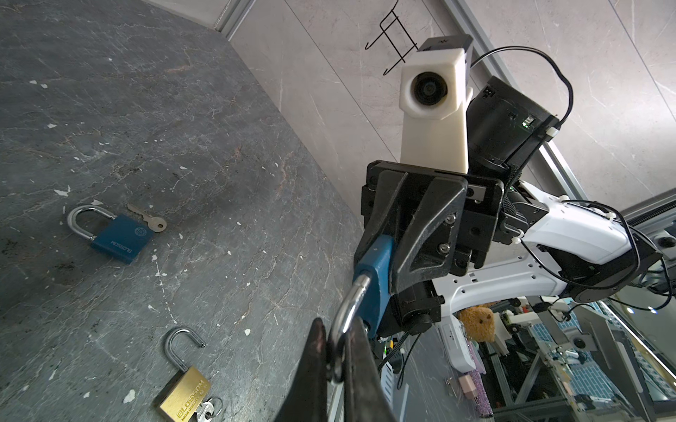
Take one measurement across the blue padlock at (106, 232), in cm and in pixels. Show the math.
Actual span ≈ 3.6 cm
Edge pixels: (98, 250), (115, 214)
Span in the image = √((115 − 98)² + (250 − 214)²) = 40 px
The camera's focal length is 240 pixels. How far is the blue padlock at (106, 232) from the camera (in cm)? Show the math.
Distance = focal length × actual span / span in the image = 240 × 3.6 / 40 = 21.6 cm
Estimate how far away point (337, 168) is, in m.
0.74
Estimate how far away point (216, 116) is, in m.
0.45
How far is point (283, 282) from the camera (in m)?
0.37
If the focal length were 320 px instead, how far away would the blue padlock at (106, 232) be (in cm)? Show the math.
Distance = focal length × actual span / span in the image = 320 × 3.6 / 40 = 28.8 cm
